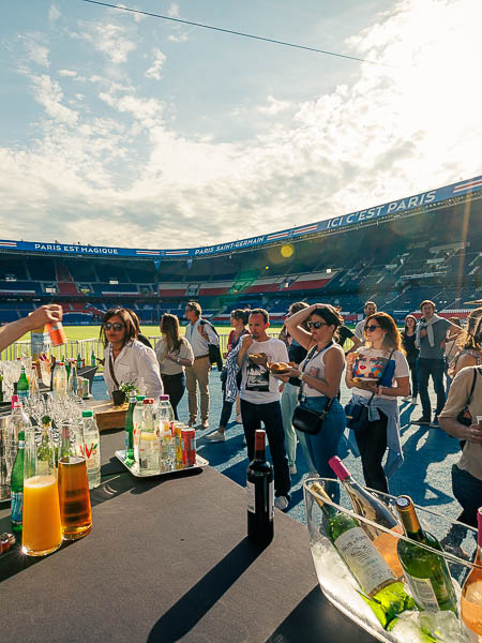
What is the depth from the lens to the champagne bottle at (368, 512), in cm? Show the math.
Edge pixels: (328, 460), (402, 569)
Actual size across the view: about 40.9 cm
Apparent size = sqrt((402 - 328)^2 + (569 - 460)^2) = 132 px
Focal length: about 380 px
Distance from the camera = focal length * actual size / apparent size = 380 * 40.9 / 132 = 117.7 cm
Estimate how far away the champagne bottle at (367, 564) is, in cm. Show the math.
Edge pixels: (311, 480), (397, 617)
Actual size across the view: about 41.8 cm
Apparent size = sqrt((397 - 311)^2 + (617 - 480)^2) = 162 px
Distance from the camera = focal length * actual size / apparent size = 380 * 41.8 / 162 = 98.0 cm
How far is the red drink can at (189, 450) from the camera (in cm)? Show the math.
Edge pixels: (188, 427), (189, 467)
Actual size across the view: about 21.2 cm
Apparent size = sqrt((189 - 188)^2 + (467 - 427)^2) = 40 px
Distance from the camera = focal length * actual size / apparent size = 380 * 21.2 / 40 = 201.4 cm
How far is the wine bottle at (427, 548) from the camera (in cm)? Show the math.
Edge pixels: (400, 496), (439, 611)
Actual size across the view: about 29.7 cm
Apparent size = sqrt((439 - 400)^2 + (611 - 496)^2) = 121 px
Distance from the camera = focal length * actual size / apparent size = 380 * 29.7 / 121 = 93.3 cm
